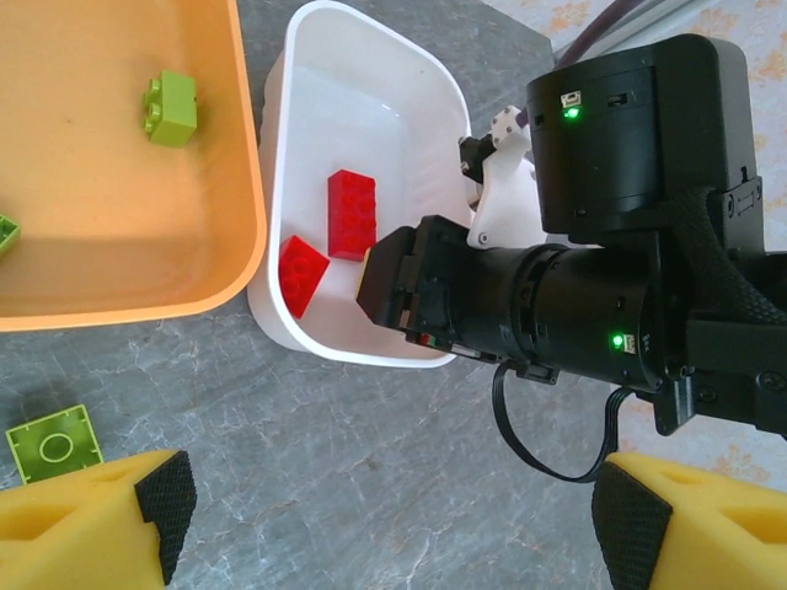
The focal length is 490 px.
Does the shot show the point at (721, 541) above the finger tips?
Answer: No.
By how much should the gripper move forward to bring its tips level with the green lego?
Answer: Close to 225 mm.
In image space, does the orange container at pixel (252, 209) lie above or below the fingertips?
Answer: The orange container at pixel (252, 209) appears above the fingertips in the photo.
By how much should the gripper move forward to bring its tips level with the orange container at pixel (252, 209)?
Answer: Close to 189 mm.
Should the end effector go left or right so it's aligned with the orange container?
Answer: For the orange container, it's left.
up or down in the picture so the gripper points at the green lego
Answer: Go up to aim at the green lego.
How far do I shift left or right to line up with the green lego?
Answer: Probably 130 mm left.
